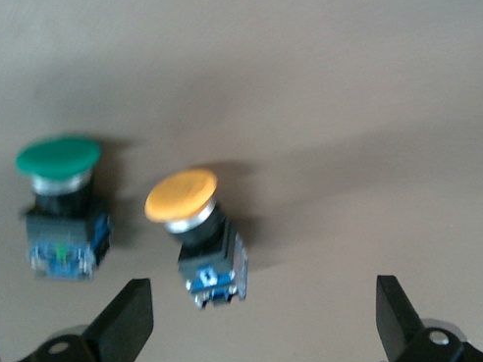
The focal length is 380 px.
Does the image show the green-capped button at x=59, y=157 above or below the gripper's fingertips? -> above
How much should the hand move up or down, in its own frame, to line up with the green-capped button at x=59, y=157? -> up 51 mm
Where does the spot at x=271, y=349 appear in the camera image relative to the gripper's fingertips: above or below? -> below
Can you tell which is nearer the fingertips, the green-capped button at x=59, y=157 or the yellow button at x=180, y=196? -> yellow button
